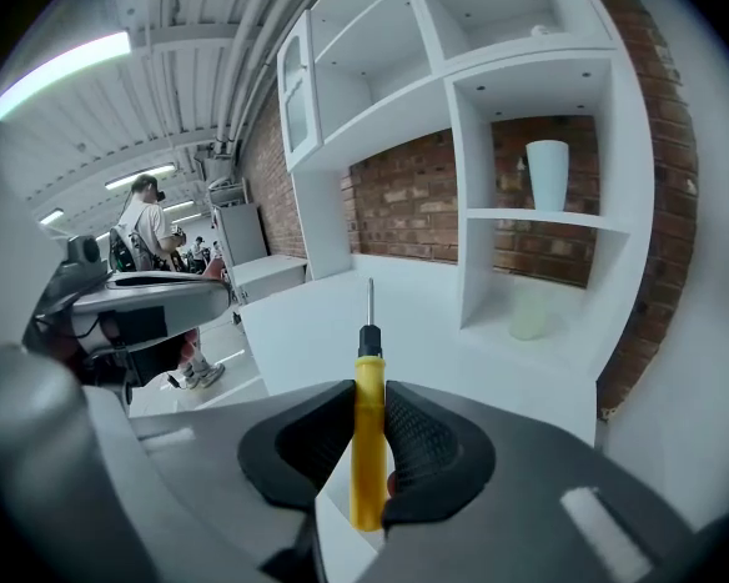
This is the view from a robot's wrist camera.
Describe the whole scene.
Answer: A gripper holds up a tool in front of a white desk with a white shelving unit above it, set against a brick wall. A pale blue cup-like container sits on one shelf, and a pale greenish container stands below it. To the left, a person in a light-colored top stands in a bright room with ceiling lights and exposed pipes.
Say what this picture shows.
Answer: A wrist or gripper camera view shows a yellow-handled screwdriver held in front of a white desk and shelves against a brick wall, with a person standing in the background.
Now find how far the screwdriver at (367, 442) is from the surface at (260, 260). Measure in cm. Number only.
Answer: 247.2
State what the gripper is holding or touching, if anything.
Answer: The gripper is holding a screwdriver with a yellow handle upright between its black fingers.
